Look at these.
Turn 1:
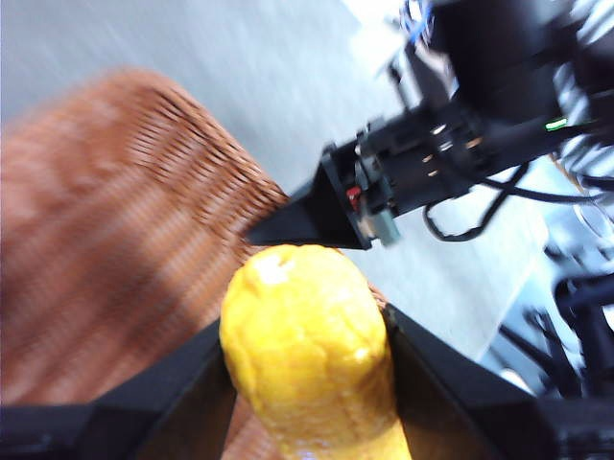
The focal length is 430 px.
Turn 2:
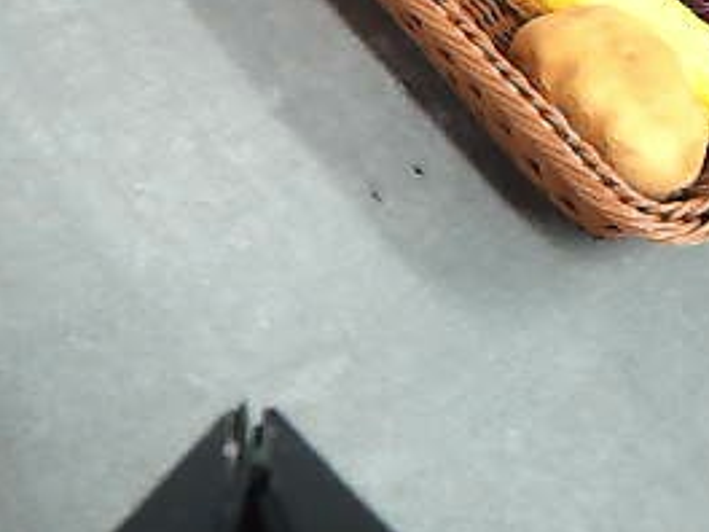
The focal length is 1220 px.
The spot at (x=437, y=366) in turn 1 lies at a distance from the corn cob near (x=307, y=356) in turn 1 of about 3.6 cm.
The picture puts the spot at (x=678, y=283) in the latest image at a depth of 52.4 cm.
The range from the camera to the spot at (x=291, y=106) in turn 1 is 62.9 cm.
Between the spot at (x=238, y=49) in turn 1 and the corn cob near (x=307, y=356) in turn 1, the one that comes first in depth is the corn cob near (x=307, y=356) in turn 1.
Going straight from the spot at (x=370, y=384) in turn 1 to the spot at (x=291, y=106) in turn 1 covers 54.9 cm.
